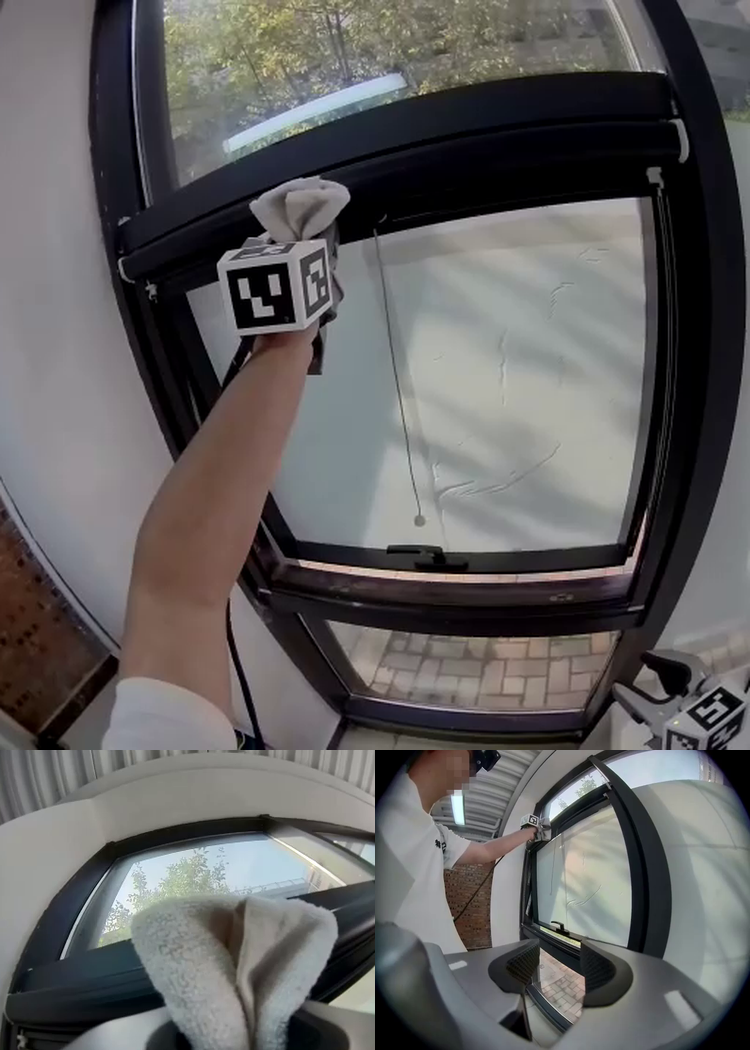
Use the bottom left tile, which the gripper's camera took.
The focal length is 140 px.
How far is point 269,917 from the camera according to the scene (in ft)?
0.226

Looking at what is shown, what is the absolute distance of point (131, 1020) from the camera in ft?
0.217

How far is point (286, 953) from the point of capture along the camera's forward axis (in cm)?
5.8

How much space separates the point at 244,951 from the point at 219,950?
1.4 cm

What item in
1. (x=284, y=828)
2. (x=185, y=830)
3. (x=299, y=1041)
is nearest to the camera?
(x=299, y=1041)

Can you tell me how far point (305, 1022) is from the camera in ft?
0.119

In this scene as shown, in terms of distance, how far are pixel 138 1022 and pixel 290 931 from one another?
0.100 m

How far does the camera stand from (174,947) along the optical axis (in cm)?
6.8

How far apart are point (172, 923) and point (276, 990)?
64 mm

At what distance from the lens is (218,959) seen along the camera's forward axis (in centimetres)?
6.7

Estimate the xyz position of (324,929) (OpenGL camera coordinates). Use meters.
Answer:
(0.072, -0.014, -0.052)

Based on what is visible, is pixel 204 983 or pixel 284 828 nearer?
pixel 204 983

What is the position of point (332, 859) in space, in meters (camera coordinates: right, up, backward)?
(0.474, 0.172, -0.325)

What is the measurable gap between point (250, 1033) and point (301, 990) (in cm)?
3.8

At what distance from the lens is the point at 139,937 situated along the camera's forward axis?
0.250 ft

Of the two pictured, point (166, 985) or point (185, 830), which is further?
point (185, 830)

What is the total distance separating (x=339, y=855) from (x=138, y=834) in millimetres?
999

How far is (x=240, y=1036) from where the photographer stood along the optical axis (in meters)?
0.048

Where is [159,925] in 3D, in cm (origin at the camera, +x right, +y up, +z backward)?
(-1.4, -1.2, -7.4)

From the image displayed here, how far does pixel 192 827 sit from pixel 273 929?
0.884 meters

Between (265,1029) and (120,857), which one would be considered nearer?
(265,1029)

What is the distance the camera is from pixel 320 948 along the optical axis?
50mm

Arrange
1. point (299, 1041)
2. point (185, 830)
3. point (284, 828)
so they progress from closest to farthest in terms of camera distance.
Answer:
point (299, 1041)
point (284, 828)
point (185, 830)
